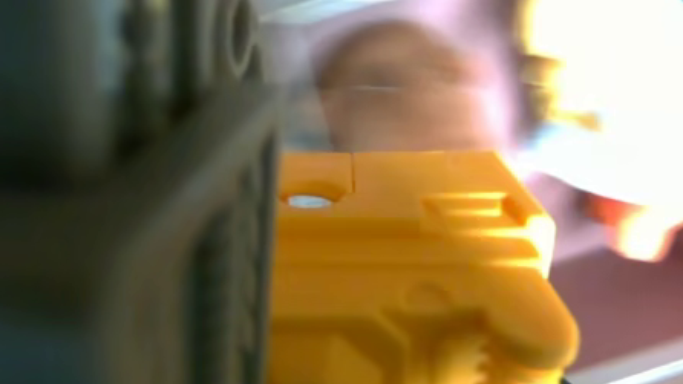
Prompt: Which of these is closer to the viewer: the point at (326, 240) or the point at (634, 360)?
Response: point at (326, 240)

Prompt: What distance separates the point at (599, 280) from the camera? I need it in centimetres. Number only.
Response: 27.0

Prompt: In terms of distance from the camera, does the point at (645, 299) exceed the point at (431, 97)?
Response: Yes.

